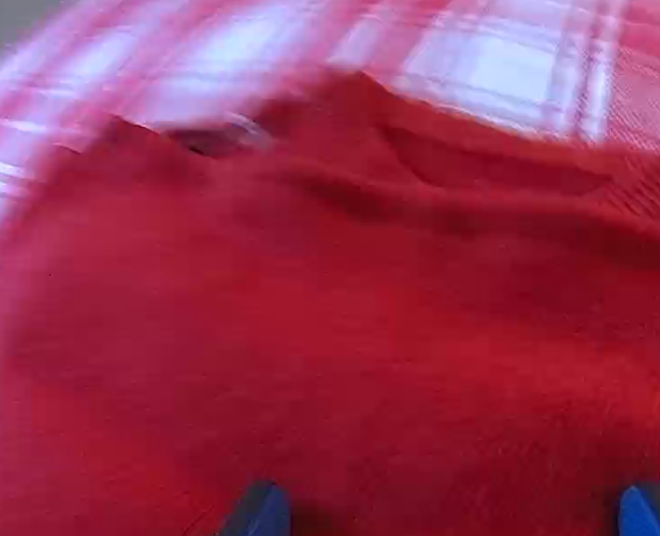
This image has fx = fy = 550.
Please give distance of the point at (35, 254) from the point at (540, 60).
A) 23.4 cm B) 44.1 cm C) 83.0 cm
A) 23.4 cm
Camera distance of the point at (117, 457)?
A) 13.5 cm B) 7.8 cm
A) 13.5 cm
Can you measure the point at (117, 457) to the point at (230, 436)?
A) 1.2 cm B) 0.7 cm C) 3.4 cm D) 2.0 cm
C) 3.4 cm
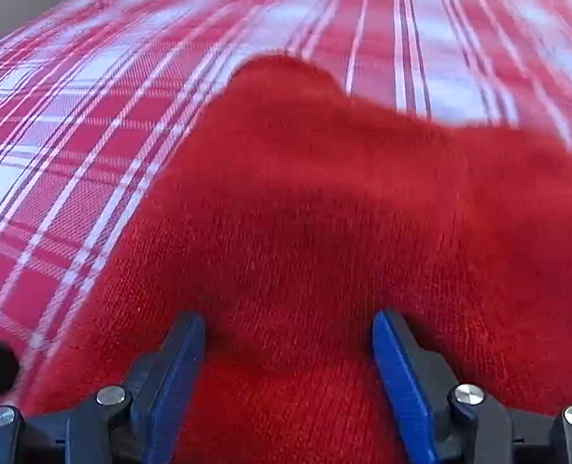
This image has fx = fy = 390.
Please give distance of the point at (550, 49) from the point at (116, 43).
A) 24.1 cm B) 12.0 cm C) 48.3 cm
C) 48.3 cm
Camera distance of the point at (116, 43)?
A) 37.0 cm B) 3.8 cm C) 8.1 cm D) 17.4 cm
A) 37.0 cm
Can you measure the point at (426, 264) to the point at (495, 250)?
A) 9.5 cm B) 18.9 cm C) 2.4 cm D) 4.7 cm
C) 2.4 cm
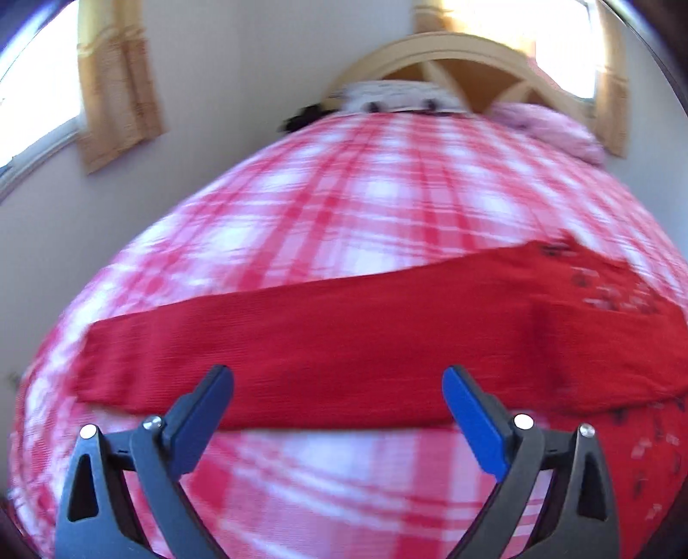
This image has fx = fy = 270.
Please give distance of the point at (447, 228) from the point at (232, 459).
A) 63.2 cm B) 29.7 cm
B) 29.7 cm
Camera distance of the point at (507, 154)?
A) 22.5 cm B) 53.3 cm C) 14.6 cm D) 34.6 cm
B) 53.3 cm
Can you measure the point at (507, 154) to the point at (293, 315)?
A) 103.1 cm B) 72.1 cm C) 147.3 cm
B) 72.1 cm
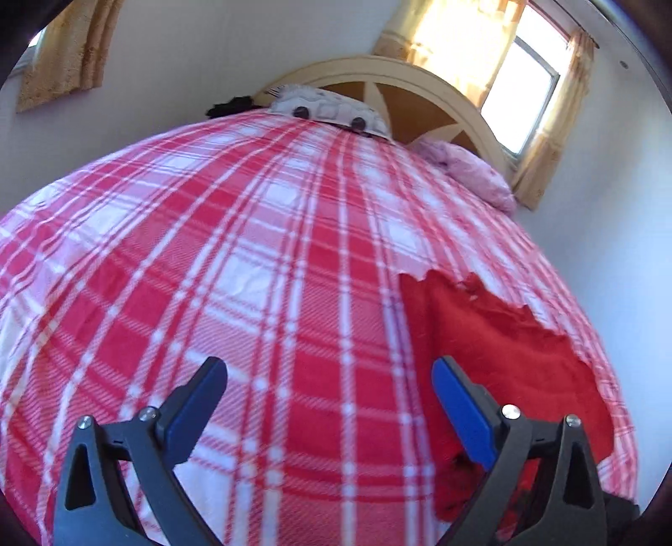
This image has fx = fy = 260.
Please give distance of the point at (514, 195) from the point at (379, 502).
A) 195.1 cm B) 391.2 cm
A) 195.1 cm
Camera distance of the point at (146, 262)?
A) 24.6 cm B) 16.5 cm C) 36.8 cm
B) 16.5 cm
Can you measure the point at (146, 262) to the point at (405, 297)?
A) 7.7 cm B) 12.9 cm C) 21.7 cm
C) 21.7 cm
